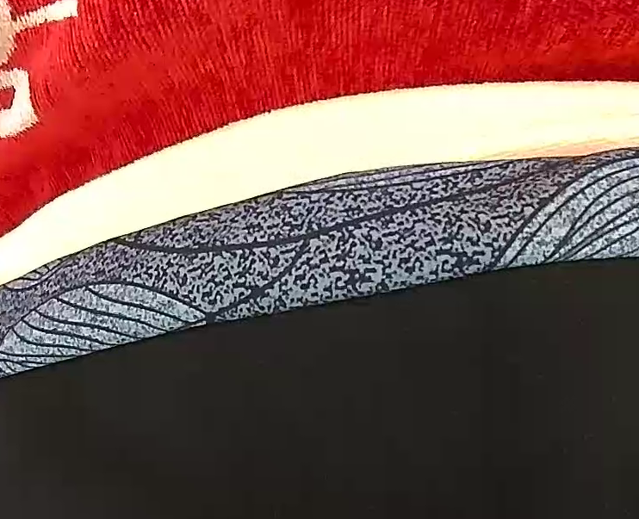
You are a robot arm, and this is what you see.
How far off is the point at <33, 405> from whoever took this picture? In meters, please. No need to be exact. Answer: 0.18 meters
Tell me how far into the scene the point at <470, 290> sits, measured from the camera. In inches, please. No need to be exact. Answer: 6 inches
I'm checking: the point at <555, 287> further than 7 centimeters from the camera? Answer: yep
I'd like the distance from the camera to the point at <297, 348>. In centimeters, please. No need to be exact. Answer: 16 centimeters
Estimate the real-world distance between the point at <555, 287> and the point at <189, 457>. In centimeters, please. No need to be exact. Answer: 12 centimeters
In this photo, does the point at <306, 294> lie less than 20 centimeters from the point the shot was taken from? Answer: yep
